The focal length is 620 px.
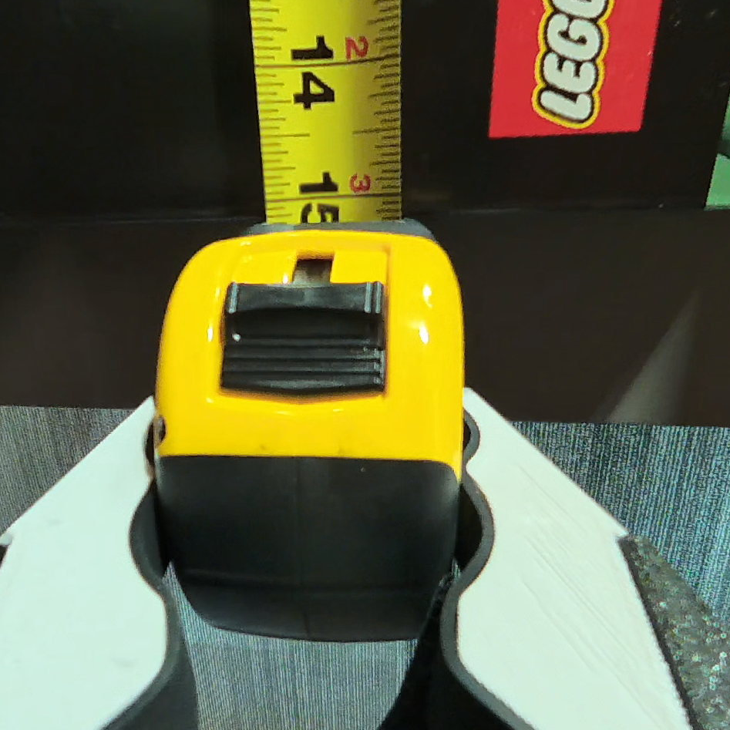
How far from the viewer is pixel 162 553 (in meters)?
0.10

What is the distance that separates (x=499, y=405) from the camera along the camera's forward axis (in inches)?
8.40

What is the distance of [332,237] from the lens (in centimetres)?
11.3

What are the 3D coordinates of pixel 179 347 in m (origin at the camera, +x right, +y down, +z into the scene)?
(-0.029, -0.002, 0.096)

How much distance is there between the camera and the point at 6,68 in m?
0.15

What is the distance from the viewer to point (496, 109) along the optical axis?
13.8cm

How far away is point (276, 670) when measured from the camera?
1094mm

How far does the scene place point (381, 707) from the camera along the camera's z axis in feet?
3.54

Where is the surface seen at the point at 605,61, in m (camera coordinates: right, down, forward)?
(0.045, -0.057, 0.134)

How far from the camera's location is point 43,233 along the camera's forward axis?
21.6 centimetres

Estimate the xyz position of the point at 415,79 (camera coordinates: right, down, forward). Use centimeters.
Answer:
(0.9, -5.6, 13.8)

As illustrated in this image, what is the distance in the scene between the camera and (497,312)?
20.5cm
